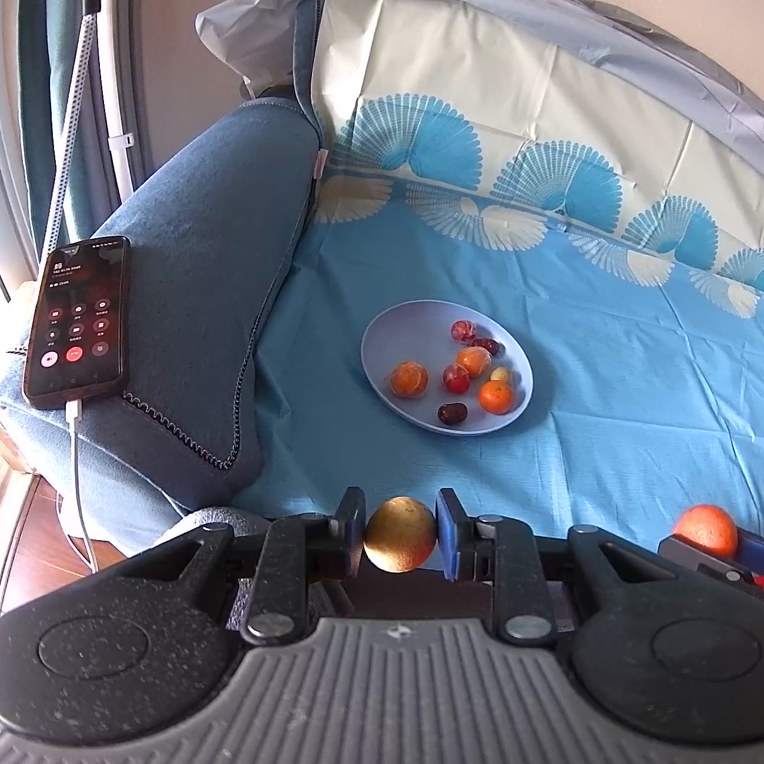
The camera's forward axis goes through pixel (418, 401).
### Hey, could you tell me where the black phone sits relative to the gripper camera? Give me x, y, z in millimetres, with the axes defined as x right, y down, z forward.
(-216, -25, 231)

